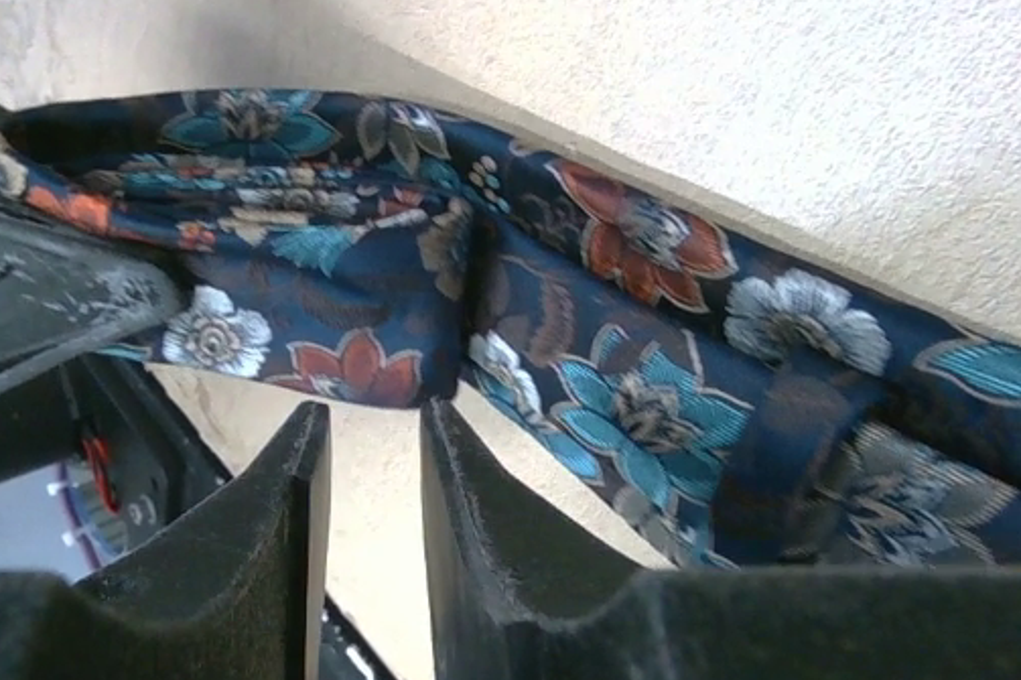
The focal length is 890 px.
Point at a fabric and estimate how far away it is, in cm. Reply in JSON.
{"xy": [800, 425], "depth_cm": 12.4}
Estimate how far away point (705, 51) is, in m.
0.138
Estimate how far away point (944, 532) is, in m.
0.115
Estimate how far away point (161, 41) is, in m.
0.281
